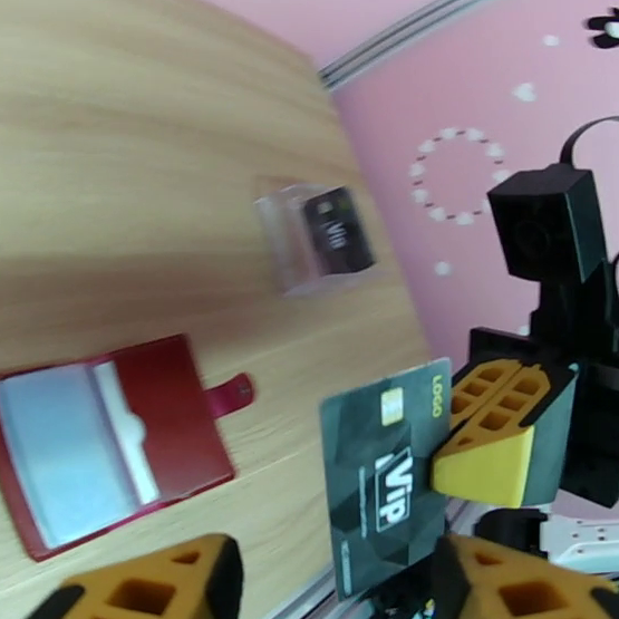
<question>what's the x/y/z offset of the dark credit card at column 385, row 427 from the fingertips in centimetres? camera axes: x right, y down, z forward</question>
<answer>(1.6, -1.5, 5.8)</answer>
